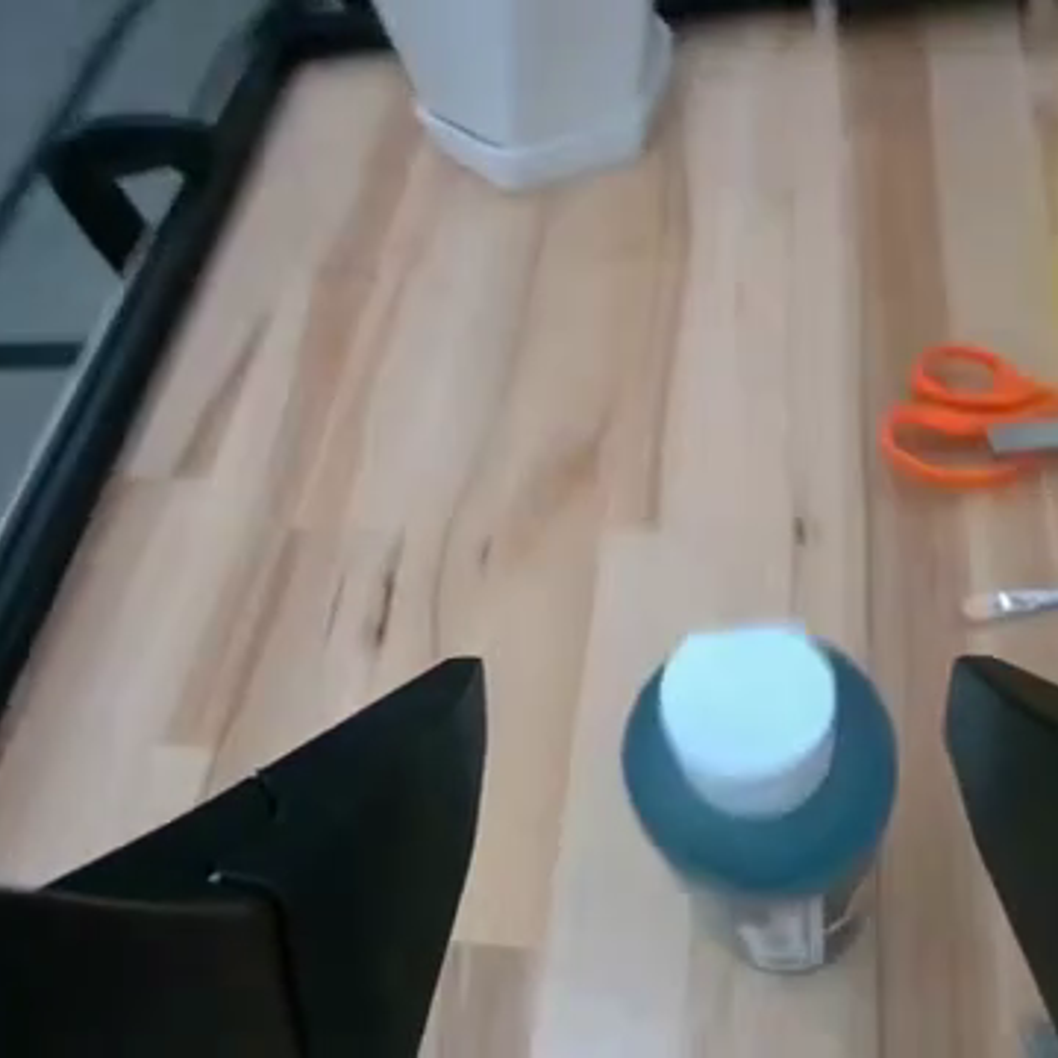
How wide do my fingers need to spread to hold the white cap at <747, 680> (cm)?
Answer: 2.6 centimeters
